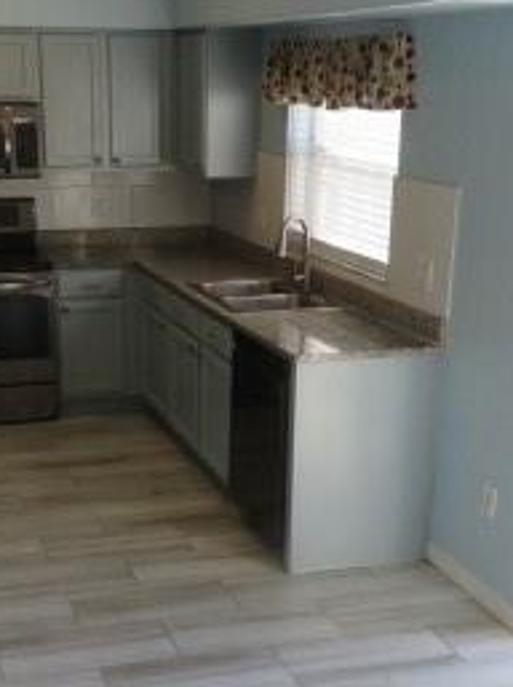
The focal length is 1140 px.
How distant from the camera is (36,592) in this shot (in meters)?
4.07

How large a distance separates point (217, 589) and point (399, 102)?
197 cm

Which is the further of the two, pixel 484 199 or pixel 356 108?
pixel 356 108

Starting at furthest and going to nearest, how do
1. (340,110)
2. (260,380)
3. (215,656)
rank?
(340,110) → (260,380) → (215,656)

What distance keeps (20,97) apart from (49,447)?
185 cm

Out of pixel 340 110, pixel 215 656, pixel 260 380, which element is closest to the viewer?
pixel 215 656

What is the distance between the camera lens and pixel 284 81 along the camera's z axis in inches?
217

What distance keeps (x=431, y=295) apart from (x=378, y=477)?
2.33 ft

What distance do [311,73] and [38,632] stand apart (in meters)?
2.78

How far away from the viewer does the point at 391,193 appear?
4734 millimetres

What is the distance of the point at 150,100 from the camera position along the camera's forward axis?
20.8ft

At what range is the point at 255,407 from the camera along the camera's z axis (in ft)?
14.7

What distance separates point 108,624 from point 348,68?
8.14ft

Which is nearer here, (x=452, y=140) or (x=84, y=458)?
(x=452, y=140)

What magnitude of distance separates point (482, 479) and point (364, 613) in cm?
64

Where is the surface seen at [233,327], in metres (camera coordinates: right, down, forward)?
(-0.10, -0.06, 4.71)

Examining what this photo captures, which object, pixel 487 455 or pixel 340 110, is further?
pixel 340 110

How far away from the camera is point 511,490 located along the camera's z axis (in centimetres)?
390

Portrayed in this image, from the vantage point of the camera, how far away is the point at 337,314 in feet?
16.1

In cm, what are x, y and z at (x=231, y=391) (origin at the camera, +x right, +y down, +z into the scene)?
(-11, 21, 481)

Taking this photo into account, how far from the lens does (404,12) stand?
13.6 feet

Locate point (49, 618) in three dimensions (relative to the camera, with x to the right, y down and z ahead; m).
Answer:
(-0.72, 0.96, 3.87)

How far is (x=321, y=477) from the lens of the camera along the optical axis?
13.9 ft
